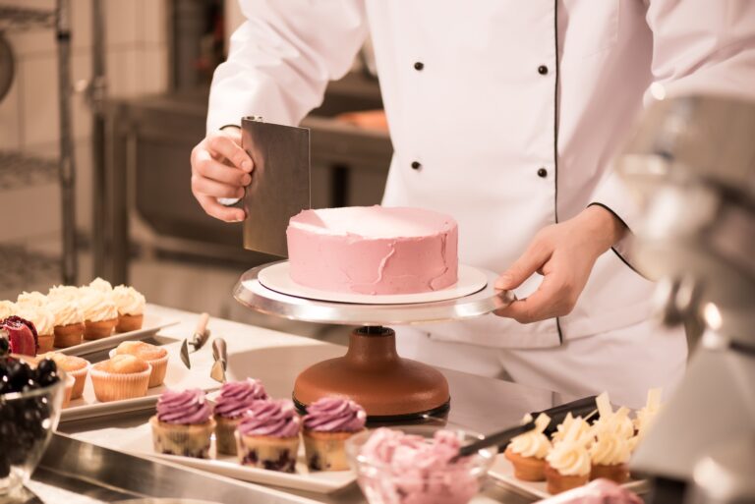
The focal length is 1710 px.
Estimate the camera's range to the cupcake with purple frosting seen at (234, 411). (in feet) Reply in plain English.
In camera coordinates, the cupcake with purple frosting seen at (234, 411) has a depth of 5.5 ft.
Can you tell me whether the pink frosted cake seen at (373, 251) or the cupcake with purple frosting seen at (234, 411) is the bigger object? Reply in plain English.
Setting the pink frosted cake seen at (373, 251) against the cupcake with purple frosting seen at (234, 411), the bigger one is the pink frosted cake.
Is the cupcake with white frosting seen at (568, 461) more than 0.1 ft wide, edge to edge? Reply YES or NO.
YES
